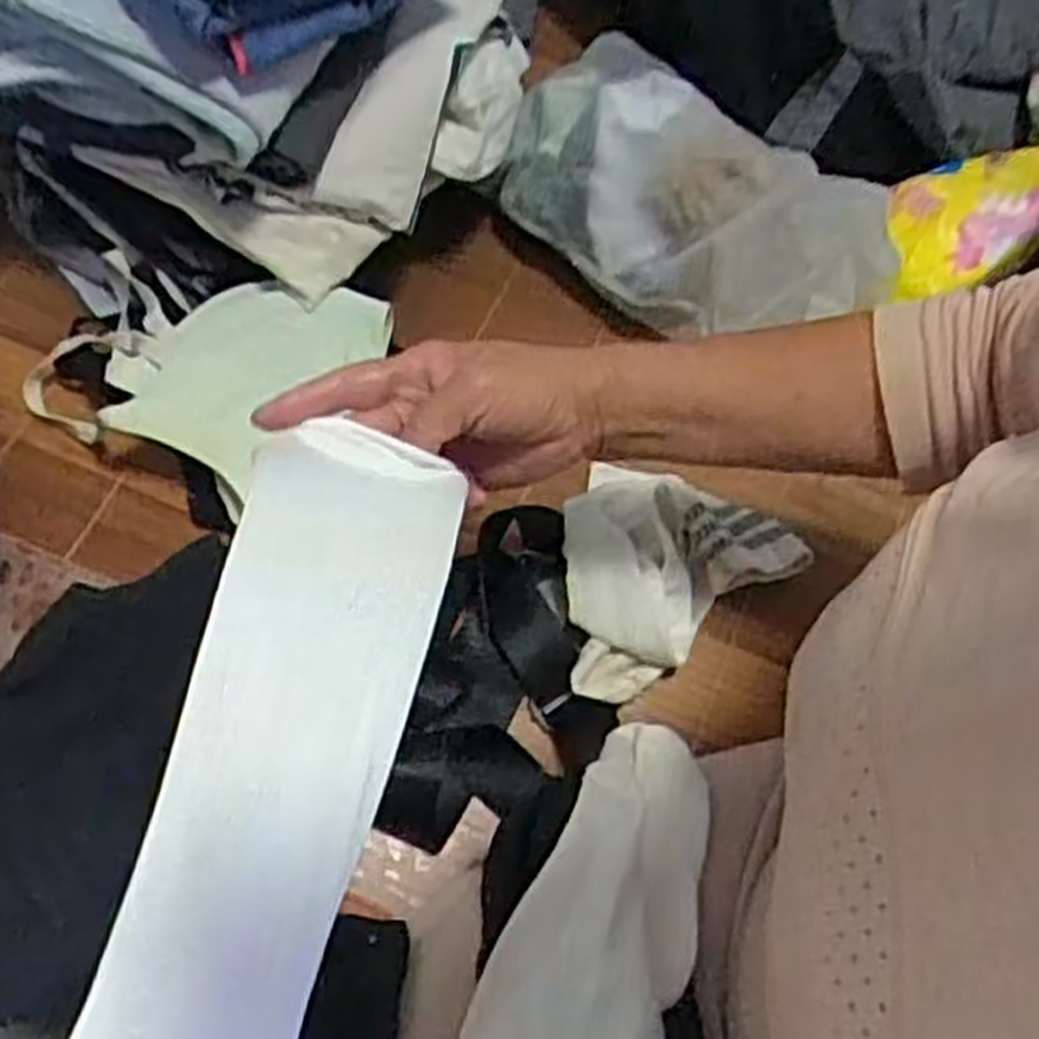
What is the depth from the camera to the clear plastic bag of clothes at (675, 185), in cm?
74.3
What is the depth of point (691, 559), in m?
0.65
